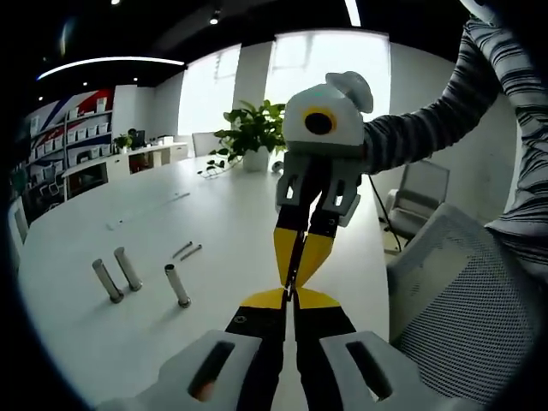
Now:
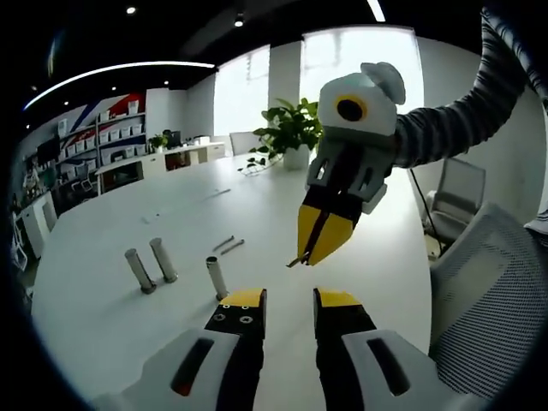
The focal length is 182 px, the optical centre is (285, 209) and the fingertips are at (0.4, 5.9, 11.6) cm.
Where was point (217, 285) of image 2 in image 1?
[177, 292]
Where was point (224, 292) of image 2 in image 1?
[185, 298]
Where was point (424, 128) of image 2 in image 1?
[388, 134]
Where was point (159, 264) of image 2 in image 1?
[124, 273]
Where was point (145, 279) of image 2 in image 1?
[112, 289]
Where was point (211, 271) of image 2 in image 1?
[170, 279]
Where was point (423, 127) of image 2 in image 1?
[387, 134]
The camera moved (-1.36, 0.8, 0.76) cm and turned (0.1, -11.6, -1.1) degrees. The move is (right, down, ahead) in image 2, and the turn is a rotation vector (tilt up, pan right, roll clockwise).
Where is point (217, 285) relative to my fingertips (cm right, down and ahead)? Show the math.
In image 1: (177, 292)
Lens distortion: too large to triangulate
Estimated depth: about 18.2 cm
Right of the camera: about -7.7 cm
Down from the camera: about 8.6 cm
Offset = (right, down, depth) - fingertips = (-7.7, 8.6, 18.2) - (0.4, 5.9, 11.6) = (-8.1, 2.7, 6.6) cm
Between the fingers? no
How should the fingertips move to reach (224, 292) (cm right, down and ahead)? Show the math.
In image 1: (185, 298)
Lens distortion: too large to triangulate
Estimated depth: about 19.0 cm
Right of the camera: about -7.2 cm
Down from the camera: about 9.8 cm
Offset = (right, down, depth) - fingertips = (-7.2, 9.8, 19.0) - (0.4, 5.9, 11.6) = (-7.6, 3.9, 7.4) cm
Between the fingers? no
